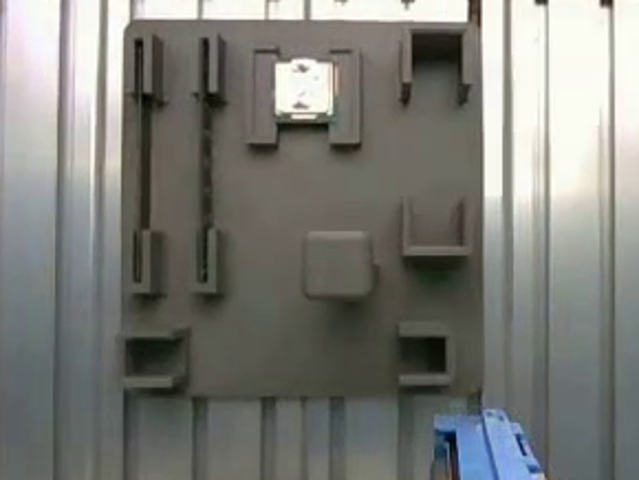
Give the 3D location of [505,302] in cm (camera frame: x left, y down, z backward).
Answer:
(-11.0, 3.7, -50.5)

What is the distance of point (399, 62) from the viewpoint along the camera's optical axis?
50.2 cm

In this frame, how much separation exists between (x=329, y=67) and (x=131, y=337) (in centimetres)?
18.4

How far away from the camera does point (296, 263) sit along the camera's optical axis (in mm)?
508

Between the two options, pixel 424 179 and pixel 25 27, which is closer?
pixel 424 179

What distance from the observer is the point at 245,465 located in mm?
510

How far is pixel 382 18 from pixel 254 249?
156 millimetres

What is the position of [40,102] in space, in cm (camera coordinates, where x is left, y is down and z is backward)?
(16.0, -8.0, -53.9)

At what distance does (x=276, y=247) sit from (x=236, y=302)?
3.9 cm

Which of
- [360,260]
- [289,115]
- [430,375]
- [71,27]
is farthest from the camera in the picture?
[71,27]

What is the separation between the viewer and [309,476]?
50.5 cm

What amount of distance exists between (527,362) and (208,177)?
0.697 feet

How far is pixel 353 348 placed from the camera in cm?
50.3

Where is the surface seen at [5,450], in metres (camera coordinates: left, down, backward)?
(0.179, 0.122, -0.527)

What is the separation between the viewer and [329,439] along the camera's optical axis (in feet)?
1.658

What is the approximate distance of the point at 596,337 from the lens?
0.497 meters

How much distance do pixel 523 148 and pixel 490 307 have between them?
0.096 meters

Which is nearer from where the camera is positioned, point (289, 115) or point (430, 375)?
point (430, 375)

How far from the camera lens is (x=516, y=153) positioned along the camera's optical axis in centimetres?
50.9

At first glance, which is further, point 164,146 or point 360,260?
point 164,146

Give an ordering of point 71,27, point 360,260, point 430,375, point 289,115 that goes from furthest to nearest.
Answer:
point 71,27, point 289,115, point 430,375, point 360,260

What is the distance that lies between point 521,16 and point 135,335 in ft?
0.940

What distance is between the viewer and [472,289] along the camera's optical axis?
0.502 meters
